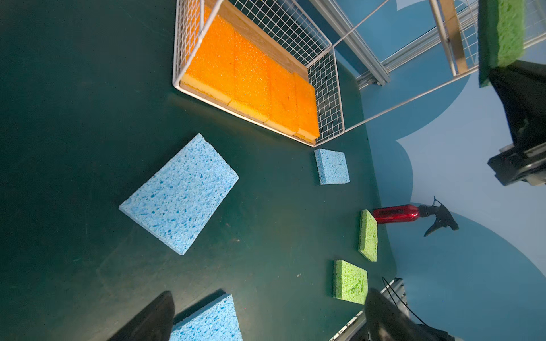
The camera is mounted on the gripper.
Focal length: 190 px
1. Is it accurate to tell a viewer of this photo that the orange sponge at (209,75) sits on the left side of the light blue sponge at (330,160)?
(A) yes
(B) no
(A) yes
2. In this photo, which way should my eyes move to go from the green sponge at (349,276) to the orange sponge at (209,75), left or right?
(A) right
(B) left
(B) left
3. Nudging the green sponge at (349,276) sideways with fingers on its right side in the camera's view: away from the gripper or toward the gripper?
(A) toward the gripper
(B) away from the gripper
(A) toward the gripper
